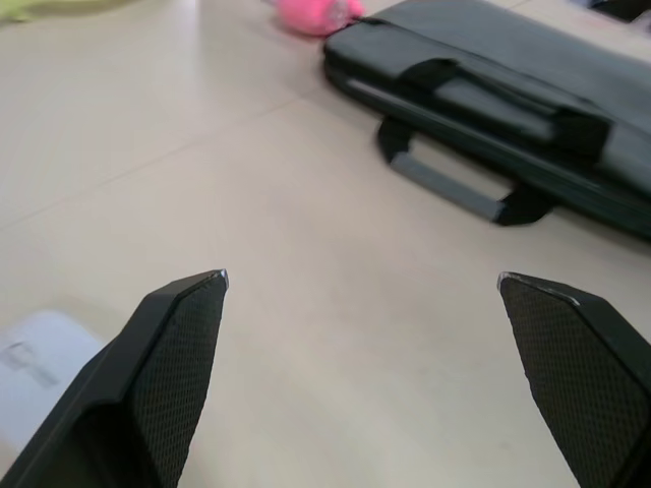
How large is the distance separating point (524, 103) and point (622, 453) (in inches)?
13.55

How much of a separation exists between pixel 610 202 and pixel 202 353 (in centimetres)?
33.3

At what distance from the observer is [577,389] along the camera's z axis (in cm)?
7.1

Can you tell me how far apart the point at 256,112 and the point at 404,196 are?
0.17 m

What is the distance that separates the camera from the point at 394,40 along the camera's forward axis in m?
0.40

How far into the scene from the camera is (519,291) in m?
0.09

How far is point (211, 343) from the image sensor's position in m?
0.09

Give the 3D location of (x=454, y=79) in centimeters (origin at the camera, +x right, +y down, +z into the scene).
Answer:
(11.5, -14.9, 36.0)

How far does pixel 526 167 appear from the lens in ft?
1.06

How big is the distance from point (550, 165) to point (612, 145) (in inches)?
2.17

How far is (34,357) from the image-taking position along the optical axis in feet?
0.68

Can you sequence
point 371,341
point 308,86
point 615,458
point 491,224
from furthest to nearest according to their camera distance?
point 308,86
point 491,224
point 371,341
point 615,458

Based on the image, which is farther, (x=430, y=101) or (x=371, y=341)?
(x=430, y=101)

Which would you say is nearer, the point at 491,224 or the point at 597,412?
the point at 597,412

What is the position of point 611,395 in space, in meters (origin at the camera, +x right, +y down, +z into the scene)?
(0.045, 0.024, 0.063)

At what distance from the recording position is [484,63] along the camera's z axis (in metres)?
0.39

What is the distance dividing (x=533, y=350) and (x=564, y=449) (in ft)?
0.07

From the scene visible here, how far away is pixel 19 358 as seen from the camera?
20.5 centimetres

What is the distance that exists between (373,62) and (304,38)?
15.8cm

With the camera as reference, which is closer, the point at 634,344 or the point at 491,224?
the point at 634,344

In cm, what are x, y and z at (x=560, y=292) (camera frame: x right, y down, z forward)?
(4.6, 1.0, 7.9)

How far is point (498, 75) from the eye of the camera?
370 mm

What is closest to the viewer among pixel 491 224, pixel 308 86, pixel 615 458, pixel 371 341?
pixel 615 458
